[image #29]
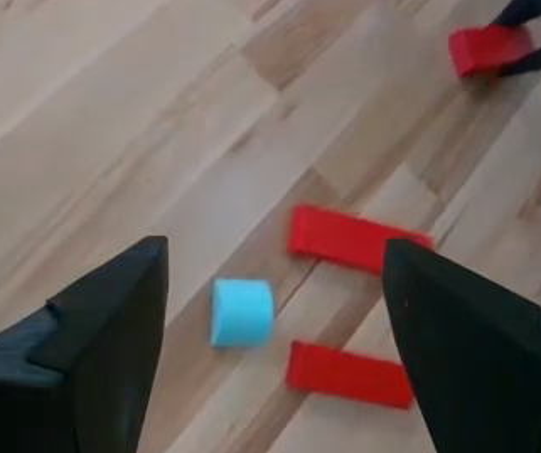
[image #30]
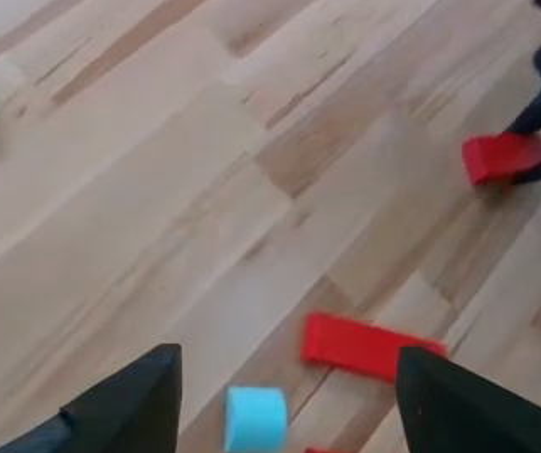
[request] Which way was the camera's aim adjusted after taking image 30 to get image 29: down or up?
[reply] down
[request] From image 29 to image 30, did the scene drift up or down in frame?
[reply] down
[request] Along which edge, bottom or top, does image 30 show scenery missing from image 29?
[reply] top
